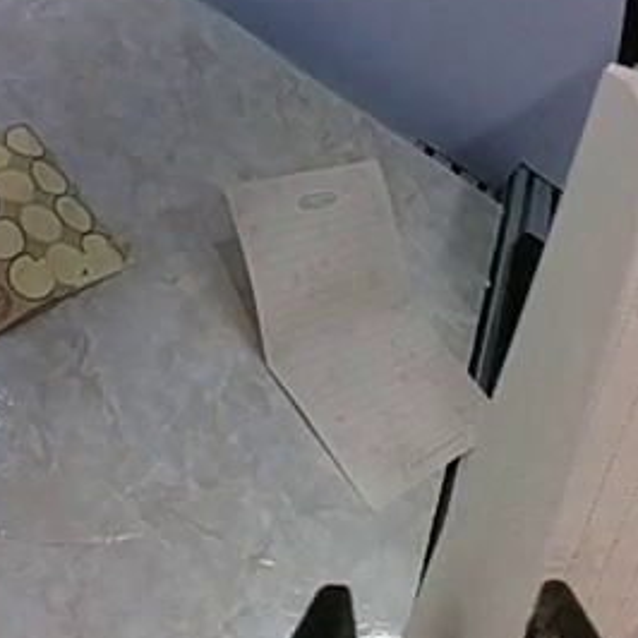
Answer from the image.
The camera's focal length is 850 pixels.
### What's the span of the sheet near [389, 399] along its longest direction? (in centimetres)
approx. 20.1 centimetres

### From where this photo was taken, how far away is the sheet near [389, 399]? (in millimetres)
approx. 512 millimetres

